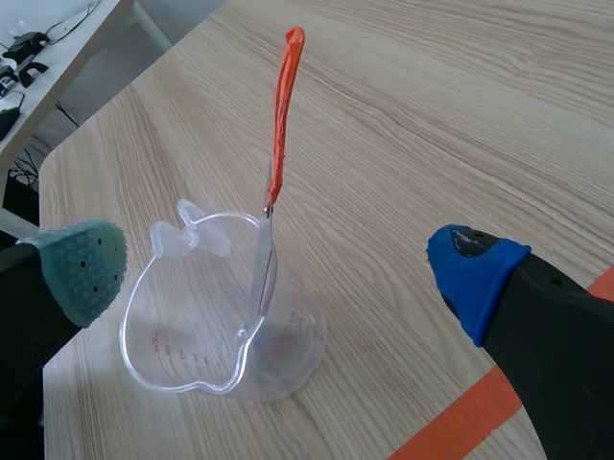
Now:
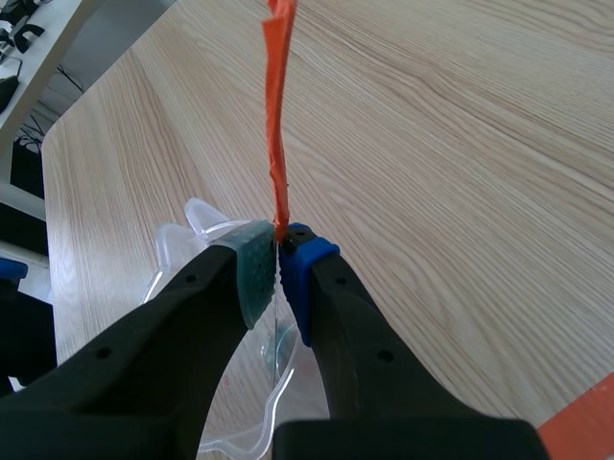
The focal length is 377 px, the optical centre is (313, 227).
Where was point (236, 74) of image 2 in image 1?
[225, 106]
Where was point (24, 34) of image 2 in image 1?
[28, 71]
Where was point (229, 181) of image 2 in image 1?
[216, 197]
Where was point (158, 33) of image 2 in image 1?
[157, 71]
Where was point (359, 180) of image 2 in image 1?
[328, 193]
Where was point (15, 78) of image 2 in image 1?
[17, 109]
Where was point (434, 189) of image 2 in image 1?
[390, 199]
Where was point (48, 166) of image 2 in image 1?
[45, 187]
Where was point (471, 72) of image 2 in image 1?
[423, 105]
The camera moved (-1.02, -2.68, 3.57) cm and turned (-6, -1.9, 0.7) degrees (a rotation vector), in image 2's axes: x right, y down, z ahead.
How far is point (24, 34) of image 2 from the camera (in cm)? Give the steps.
In image 1: (28, 71)
Lens distortion: small
With the camera's turn undone = (28, 71) rotated by (6, 1.9, -0.7) degrees = (32, 31)
Shift in x = 32 - 24 = 8 px, too small to triangulate
Depth: about 90.3 cm
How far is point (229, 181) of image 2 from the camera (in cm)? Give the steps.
In image 1: (216, 197)
Lens distortion: small
With the camera's turn undone = (216, 197) rotated by (6, 1.9, -0.7) degrees = (227, 158)
Shift in y = 158 - 181 = -23 px
Pixels from centre = 158 - 227 = -69 px
Depth = (focal length * move down - pixels from centre * move ahead) / shift = (377 * (-2.68) - (-69) * 3.57) / (-23) = (-1010.36 - (-246.33)) / (-23) = -764.03 / (-23) = 33.2 cm
